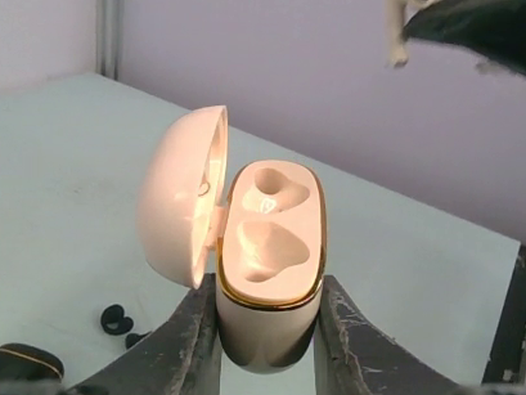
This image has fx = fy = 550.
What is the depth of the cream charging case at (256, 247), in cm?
11.0
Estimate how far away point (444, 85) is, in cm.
70.1
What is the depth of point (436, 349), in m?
0.496
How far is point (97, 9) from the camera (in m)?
0.867
